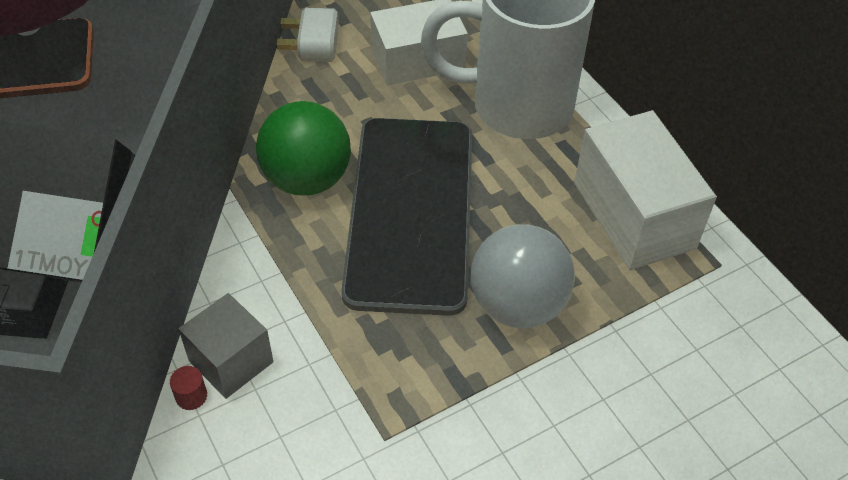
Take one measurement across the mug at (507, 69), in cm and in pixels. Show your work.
Physical size ≈ 9.5 cm
Opposite edges: (433, 69), (581, 69)
Size in pixels = 581 - 433 = 148 px
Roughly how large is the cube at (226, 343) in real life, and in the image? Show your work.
Physical size ≈ 4.4 cm
Opposite edges: (202, 312), (252, 377)
Size in pixels = sqrt((252 - 202)^2 + (377 - 312)^2) = 82 px
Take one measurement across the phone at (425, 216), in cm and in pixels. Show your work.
Physical size ≈ 7.1 cm
Opposite edges: (351, 213), (469, 219)
Size in pixels = sqrt((469 - 351)^2 + (219 - 213)^2) = 118 px
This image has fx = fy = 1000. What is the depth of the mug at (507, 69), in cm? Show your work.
Depth = focal length * physical size / size in pixels = 1000 * 9.5 / 148 = 64.2 cm
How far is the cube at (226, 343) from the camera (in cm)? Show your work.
Depth = focal length * physical size / size in pixels = 1000 * 4.4 / 82 = 53.7 cm
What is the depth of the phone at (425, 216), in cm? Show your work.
Depth = focal length * physical size / size in pixels = 1000 * 7.1 / 118 = 60.2 cm
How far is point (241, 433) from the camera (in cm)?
51.9
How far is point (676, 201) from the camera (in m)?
0.553
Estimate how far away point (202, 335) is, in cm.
51.7
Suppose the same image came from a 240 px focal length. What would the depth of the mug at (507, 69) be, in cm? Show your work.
Depth = focal length * physical size / size in pixels = 240 * 9.5 / 148 = 15.4 cm
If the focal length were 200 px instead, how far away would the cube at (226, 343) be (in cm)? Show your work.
Depth = focal length * physical size / size in pixels = 200 * 4.4 / 82 = 10.7 cm
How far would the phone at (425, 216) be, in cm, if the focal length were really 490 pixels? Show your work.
Depth = focal length * physical size / size in pixels = 490 * 7.1 / 118 = 29.5 cm
